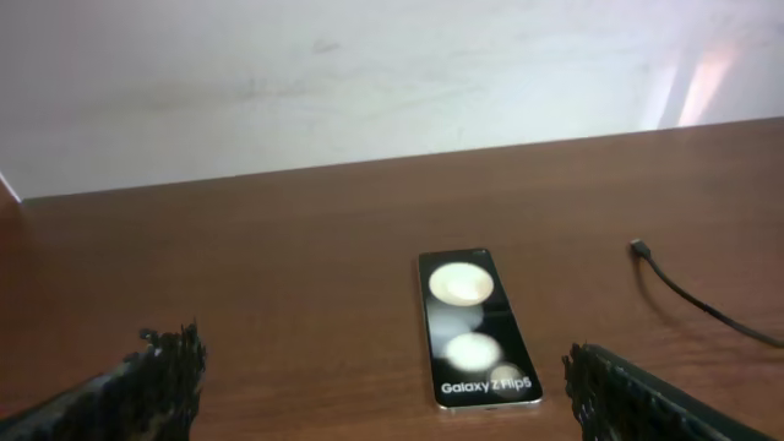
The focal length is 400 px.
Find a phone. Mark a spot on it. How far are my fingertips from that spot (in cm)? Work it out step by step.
Where the fingertips would meet: pixel (388, 361), depth ≈ 9.5 cm
Phone: pixel (485, 379), depth ≈ 27.1 cm
Forward = object depth - fingertip depth = 27.1 - 9.5 = 17.6 cm
Right of the fingertips ≈ 6.4 cm
Down from the fingertips ≈ 7.4 cm
Distance = √(forward² + right² + down²) = √(17.6² + 6.4² + 7.4²) = 20.1 cm
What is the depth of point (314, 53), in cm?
53.2
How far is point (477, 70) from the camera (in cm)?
55.5
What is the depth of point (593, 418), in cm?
8.7
